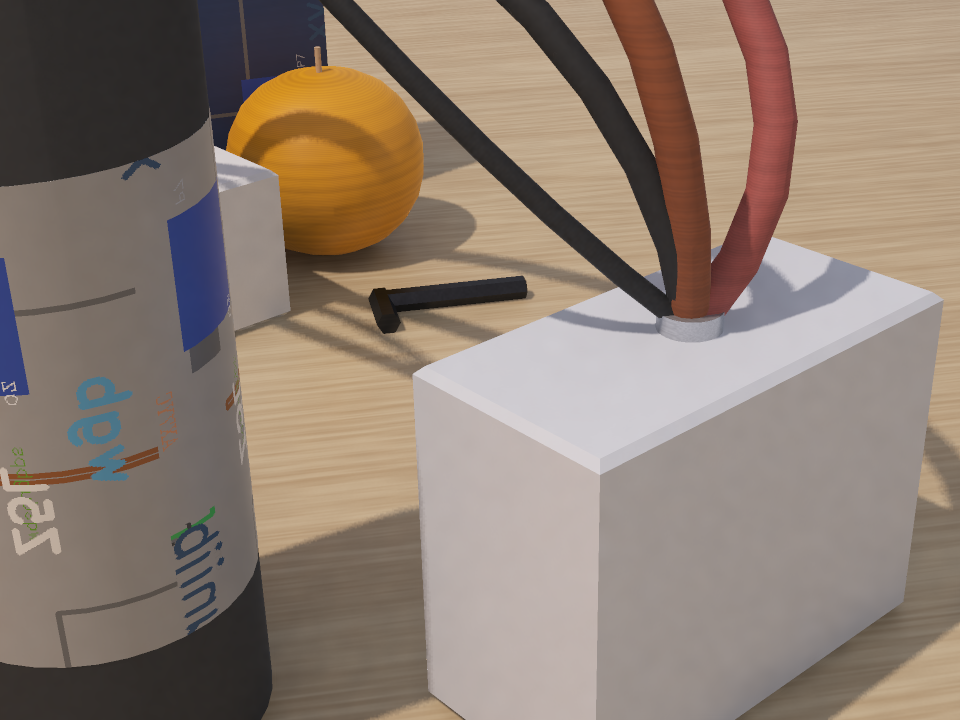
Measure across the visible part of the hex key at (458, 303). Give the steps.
Real size ≈ 6.3 cm
Edges: (372, 311), (524, 298)
Size in the image = √((524 - 372)² + (311 - 298)²) = 153 px
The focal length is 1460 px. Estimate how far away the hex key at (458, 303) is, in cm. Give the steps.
Depth = focal length × real size / size in the image = 1460 × 6.3 / 153 = 60.1 cm
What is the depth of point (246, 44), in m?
0.623
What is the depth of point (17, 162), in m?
0.265
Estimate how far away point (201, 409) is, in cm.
30.9
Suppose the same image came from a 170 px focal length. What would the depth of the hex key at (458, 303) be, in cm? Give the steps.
Depth = focal length × real size / size in the image = 170 × 6.3 / 153 = 7.0 cm
